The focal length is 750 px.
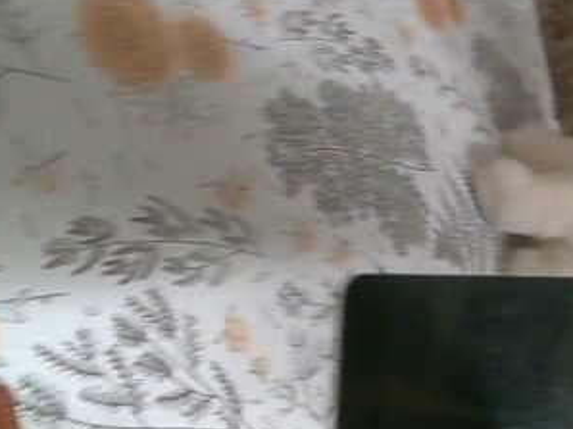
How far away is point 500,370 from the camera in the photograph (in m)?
0.095

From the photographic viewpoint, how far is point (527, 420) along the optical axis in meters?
0.096

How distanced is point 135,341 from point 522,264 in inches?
12.90

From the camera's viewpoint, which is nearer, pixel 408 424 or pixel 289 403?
pixel 408 424

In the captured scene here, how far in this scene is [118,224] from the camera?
0.291 meters

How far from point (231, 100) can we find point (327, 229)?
8.1 cm

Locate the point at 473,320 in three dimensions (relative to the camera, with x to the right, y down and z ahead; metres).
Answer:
(0.024, 0.014, 0.095)

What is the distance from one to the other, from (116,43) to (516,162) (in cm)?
30.0

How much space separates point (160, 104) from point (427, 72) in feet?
0.794

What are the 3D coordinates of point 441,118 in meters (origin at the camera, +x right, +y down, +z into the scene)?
(0.106, -0.065, 0.506)

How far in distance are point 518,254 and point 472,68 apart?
0.485ft

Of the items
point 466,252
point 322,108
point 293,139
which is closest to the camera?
point 293,139

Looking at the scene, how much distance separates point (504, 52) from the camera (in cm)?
62.4

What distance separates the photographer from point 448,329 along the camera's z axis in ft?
0.309

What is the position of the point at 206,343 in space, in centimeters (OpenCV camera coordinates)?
(-3.2, 5.2, 30.7)

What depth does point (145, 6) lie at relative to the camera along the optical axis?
0.331 m

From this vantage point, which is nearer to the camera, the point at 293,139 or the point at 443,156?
the point at 293,139

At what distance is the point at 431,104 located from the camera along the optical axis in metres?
0.501

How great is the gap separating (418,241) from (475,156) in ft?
0.392

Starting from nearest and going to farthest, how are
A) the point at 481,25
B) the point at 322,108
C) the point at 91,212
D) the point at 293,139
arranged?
1. the point at 91,212
2. the point at 293,139
3. the point at 322,108
4. the point at 481,25

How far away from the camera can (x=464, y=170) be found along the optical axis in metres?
0.515

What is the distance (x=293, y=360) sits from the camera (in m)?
0.341

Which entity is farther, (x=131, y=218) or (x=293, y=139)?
(x=293, y=139)
